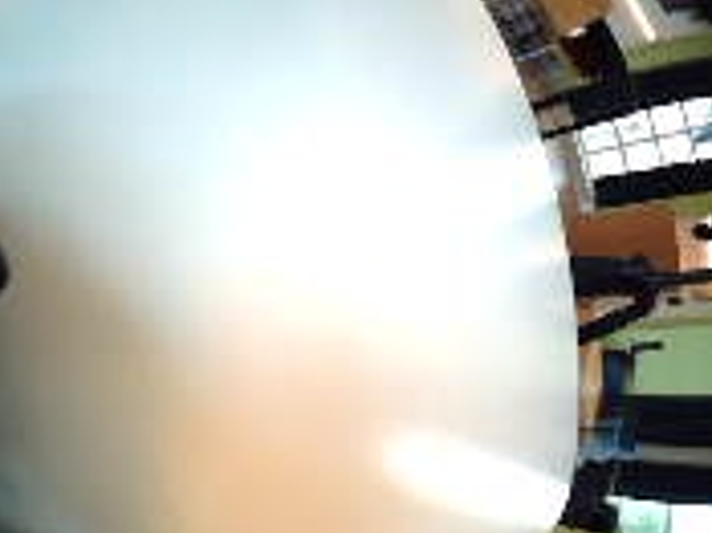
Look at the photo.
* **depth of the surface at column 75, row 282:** 0.041 meters
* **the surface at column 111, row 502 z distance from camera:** 0.033 meters
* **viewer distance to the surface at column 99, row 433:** 0.037 meters
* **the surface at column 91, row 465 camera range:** 0.034 meters
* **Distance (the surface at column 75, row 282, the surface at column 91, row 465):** 0.033 meters
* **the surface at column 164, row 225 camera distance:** 0.053 meters
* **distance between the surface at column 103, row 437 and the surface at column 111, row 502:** 0.013 meters
